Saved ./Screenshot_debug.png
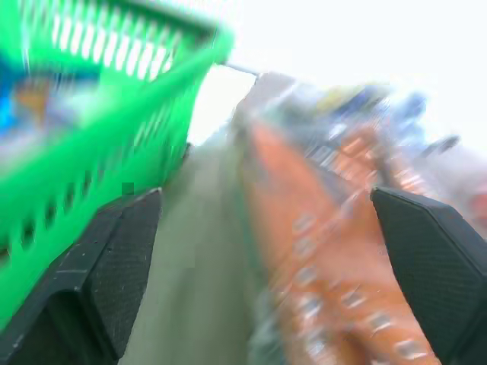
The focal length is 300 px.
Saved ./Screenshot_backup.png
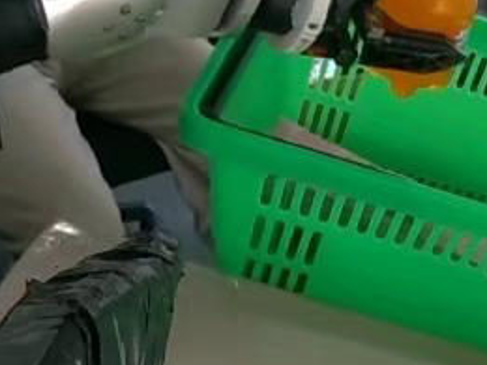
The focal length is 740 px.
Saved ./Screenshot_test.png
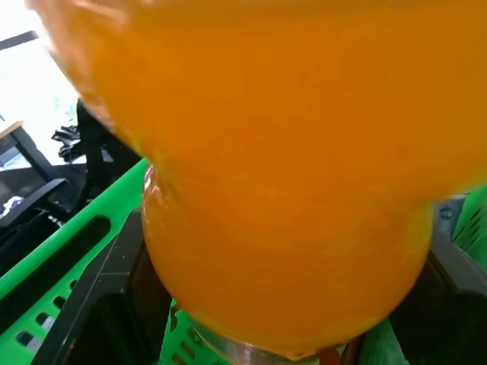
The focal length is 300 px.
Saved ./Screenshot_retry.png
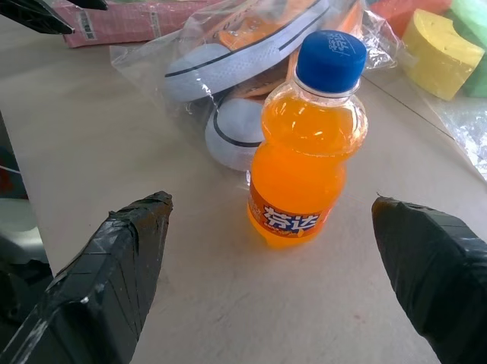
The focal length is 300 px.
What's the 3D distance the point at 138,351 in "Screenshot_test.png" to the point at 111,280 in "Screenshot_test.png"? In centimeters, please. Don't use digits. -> two centimetres
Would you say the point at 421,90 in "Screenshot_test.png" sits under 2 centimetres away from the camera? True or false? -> false
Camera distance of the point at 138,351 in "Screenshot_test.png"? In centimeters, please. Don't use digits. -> seven centimetres
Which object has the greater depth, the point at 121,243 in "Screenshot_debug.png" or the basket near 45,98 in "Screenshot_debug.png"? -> the basket near 45,98 in "Screenshot_debug.png"
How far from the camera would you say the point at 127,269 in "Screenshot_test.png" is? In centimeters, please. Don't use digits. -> six centimetres
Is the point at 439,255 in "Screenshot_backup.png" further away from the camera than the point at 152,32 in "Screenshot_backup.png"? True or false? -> true
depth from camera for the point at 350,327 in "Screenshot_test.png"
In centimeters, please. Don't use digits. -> six centimetres
